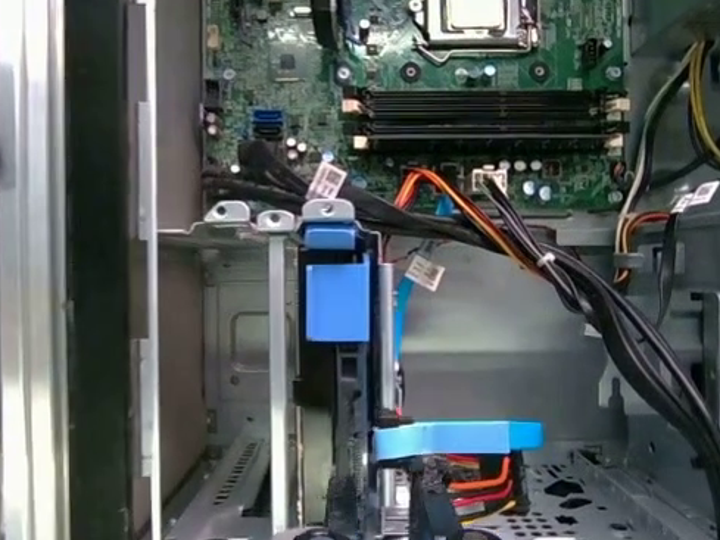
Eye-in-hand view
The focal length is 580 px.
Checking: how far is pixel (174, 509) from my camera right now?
0.240 meters.
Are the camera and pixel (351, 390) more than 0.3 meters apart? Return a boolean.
False
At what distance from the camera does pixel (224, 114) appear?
0.333 meters.
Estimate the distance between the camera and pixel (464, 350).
0.354 meters.
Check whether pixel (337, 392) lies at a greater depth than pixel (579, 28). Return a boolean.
False
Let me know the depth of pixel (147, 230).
0.185 meters.
